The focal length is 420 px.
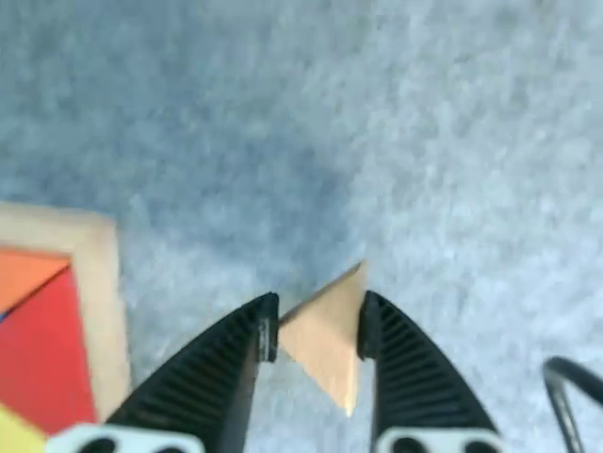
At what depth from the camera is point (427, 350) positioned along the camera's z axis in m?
0.100

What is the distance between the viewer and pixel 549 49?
0.347 ft

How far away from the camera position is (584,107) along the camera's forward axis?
112 millimetres

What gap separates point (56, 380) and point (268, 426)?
7.8 centimetres

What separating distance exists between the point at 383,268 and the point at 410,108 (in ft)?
0.163

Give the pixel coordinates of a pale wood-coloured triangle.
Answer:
(325, 344)

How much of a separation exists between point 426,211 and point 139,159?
0.277 feet

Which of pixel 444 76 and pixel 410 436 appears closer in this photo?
pixel 410 436

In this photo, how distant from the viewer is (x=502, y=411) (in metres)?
0.159

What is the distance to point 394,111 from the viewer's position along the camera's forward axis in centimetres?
11.4

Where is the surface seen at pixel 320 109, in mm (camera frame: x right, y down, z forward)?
(2, -32, 114)

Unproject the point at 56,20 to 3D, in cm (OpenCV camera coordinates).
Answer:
(-6.5, -5.2, 10.7)

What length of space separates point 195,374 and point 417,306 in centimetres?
7.8

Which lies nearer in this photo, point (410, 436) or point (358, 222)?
point (410, 436)

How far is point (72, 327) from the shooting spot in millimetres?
137

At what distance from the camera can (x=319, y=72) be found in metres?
0.110

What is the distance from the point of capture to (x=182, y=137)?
0.119m
